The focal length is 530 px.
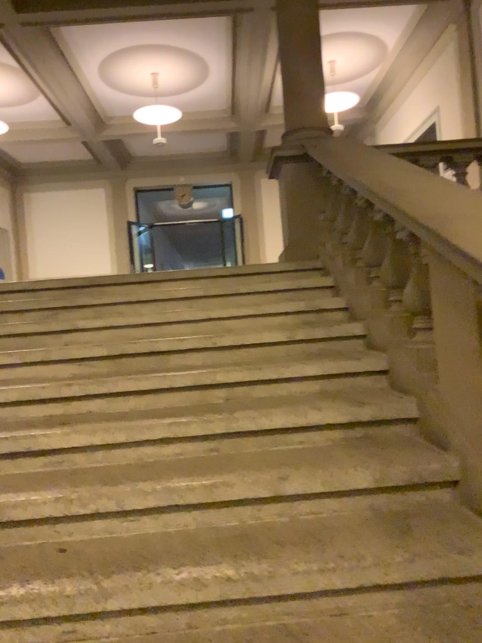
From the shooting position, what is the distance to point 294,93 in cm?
430

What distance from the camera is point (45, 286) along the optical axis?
3850mm

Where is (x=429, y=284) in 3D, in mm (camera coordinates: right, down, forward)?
(734, -119, 2064)

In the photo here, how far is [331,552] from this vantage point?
1492mm

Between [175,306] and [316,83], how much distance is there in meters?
2.42

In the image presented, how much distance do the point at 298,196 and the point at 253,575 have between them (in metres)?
3.14

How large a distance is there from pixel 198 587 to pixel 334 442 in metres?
0.81

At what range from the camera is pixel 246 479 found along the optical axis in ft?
5.83

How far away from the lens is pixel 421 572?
55.0 inches

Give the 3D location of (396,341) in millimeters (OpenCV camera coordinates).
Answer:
(715, 124, 2432)

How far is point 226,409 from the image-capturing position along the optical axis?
7.36 ft

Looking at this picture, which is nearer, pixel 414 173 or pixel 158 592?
pixel 158 592

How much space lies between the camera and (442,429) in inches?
75.7

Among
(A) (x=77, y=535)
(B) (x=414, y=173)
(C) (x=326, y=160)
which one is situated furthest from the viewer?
(C) (x=326, y=160)

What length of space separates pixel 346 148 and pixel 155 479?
2.42m

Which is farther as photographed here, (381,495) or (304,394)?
(304,394)

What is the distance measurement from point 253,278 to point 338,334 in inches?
37.6

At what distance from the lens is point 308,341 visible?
2.77m

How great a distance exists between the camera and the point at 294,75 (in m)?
4.27

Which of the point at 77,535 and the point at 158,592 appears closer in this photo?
the point at 158,592

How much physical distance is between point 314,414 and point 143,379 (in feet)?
2.69

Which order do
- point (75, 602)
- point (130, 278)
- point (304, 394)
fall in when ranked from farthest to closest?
point (130, 278)
point (304, 394)
point (75, 602)

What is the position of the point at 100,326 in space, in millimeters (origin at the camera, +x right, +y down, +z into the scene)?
(-804, 70, 3072)
